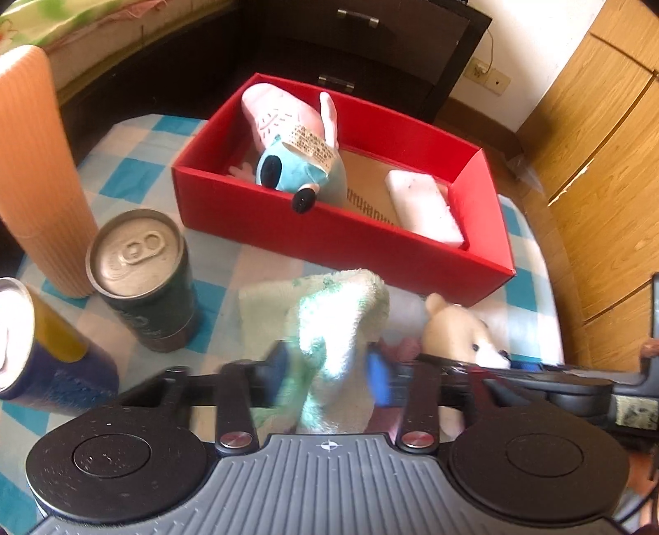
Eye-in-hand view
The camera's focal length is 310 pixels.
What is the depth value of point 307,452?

6 centimeters.

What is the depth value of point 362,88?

65 centimeters.

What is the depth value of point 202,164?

23 centimeters.

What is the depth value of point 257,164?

29 centimeters.

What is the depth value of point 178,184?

20 centimeters.

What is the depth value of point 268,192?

20 centimeters.

